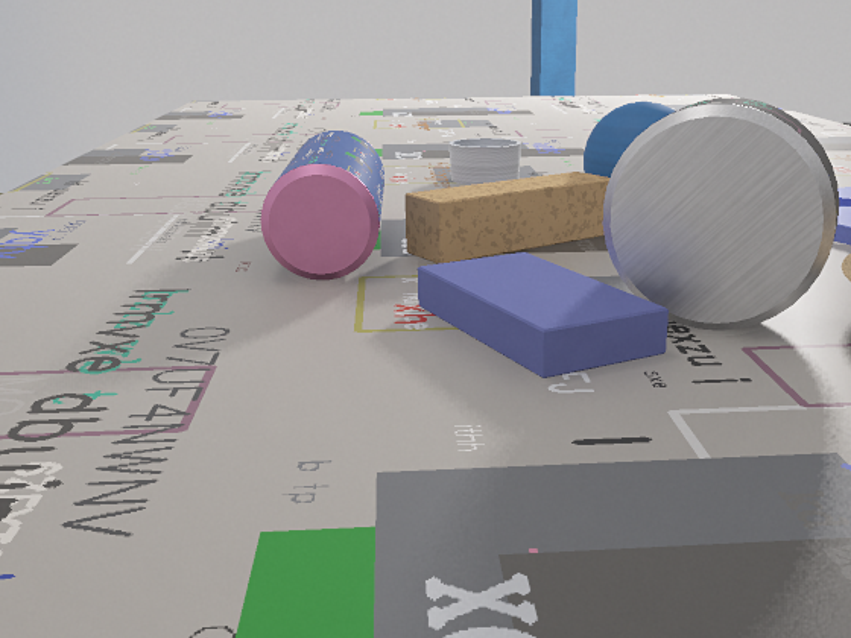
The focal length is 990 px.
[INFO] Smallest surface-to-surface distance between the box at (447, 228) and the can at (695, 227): 95 millimetres
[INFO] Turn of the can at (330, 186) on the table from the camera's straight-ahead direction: 1 deg
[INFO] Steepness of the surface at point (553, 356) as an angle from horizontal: 90 deg
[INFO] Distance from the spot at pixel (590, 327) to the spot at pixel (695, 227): 65 millimetres
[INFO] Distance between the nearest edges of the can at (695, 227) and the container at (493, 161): 289 millimetres
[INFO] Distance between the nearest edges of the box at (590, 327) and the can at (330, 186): 47 millimetres
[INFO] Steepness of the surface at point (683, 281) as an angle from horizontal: 90 deg
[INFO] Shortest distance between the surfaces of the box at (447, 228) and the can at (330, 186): 12 millimetres
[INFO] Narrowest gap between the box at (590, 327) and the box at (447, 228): 58 millimetres
